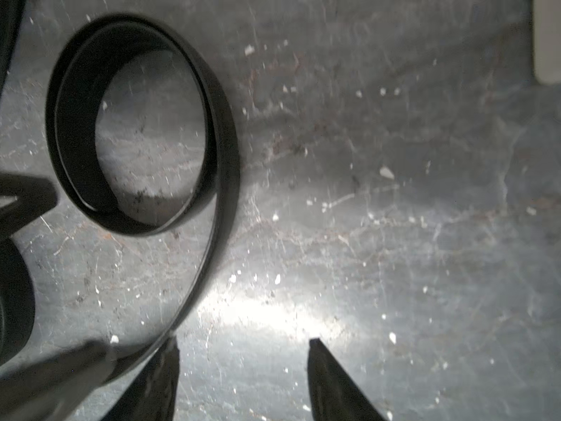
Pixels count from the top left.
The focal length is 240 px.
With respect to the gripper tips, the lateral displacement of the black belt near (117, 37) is 9.9 cm to the left.
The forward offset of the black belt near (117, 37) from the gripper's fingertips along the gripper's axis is 14.8 cm.
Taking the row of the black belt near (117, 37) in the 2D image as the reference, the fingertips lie below it.
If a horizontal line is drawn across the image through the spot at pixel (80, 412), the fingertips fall above it.
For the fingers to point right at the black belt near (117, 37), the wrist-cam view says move up.
